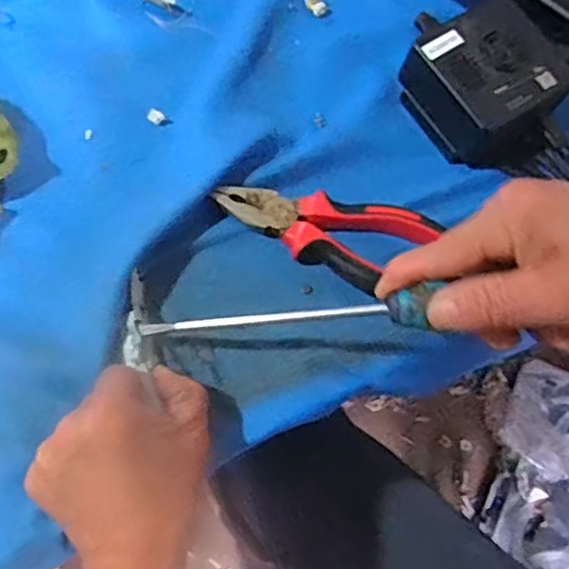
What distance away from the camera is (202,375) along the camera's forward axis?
0.384 metres

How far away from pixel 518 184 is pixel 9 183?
30.2 cm

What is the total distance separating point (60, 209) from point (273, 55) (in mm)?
180

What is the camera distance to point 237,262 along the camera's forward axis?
0.415 meters

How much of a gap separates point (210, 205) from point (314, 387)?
0.131m

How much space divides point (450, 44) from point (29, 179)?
0.907 feet

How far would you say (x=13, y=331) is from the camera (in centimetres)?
38.4

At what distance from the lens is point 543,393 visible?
1025mm

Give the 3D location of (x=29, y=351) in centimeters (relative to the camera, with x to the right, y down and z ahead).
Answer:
(-15.4, 4.1, 37.7)

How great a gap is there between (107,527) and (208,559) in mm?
677

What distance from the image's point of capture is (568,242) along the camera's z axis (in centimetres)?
28.2

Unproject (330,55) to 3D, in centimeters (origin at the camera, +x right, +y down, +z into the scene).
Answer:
(2.9, -15.5, 46.6)

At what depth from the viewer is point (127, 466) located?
0.308m

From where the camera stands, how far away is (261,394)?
0.388 metres

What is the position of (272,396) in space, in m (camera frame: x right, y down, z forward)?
(-0.009, 0.068, 0.389)

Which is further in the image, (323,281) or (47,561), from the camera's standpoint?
(323,281)

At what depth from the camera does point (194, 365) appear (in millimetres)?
385

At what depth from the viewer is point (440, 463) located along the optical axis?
1.015 meters

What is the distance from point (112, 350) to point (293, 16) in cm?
26.8
